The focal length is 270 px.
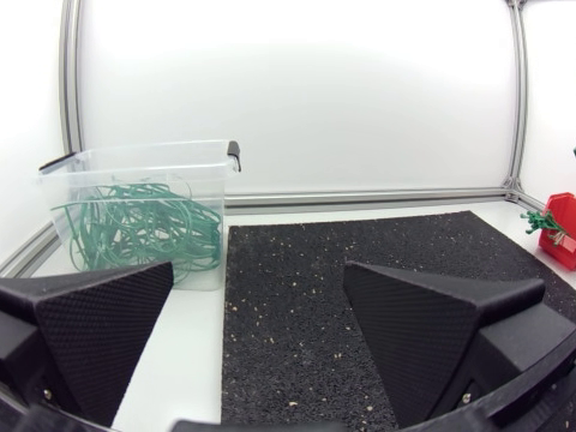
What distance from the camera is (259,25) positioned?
47.6 centimetres

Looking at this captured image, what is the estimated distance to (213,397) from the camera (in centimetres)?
20.1

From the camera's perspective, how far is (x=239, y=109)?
1.792 ft

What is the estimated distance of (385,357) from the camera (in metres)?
0.080

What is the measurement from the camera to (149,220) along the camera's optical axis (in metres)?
0.288

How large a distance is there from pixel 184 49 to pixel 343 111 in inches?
15.08

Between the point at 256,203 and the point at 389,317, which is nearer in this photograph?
the point at 389,317

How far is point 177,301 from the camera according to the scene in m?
0.321

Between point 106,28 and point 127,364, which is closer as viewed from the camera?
point 127,364

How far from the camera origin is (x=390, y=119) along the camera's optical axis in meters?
0.612

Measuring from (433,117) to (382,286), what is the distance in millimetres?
716

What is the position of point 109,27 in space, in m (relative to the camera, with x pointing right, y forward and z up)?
(-0.392, 0.403, 0.424)

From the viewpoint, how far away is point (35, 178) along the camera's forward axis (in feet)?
0.763

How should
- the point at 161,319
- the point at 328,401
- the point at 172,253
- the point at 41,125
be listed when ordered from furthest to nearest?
the point at 41,125
the point at 172,253
the point at 161,319
the point at 328,401

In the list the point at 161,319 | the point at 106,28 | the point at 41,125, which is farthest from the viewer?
the point at 106,28

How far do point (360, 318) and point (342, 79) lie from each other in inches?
22.89

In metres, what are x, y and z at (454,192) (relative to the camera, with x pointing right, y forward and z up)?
(0.485, 0.684, 0.058)

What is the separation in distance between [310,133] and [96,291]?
22.95 inches

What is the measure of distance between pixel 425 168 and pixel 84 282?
0.779 metres

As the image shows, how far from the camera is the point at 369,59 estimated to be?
54.4 centimetres

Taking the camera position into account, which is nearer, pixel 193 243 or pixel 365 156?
pixel 193 243

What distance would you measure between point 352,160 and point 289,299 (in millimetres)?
417

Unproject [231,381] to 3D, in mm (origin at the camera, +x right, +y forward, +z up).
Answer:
(-47, 213, -152)
